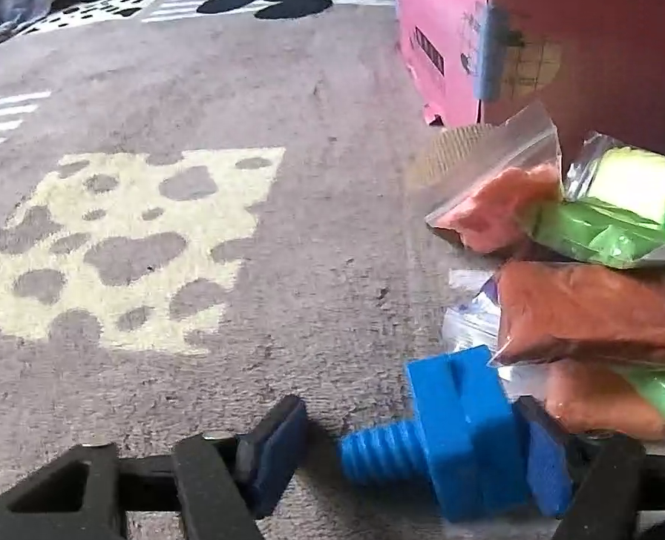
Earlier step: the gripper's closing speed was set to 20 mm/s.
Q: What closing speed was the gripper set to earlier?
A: 20 mm/s
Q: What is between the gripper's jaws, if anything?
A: A blue toy bolt
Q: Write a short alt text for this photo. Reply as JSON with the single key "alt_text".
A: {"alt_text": "A gripper's jaws around a blue toy bolt on a grey patterned rug, with bags of colourful soft material and a pink box nearby"}
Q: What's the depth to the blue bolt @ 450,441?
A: 4.8 in
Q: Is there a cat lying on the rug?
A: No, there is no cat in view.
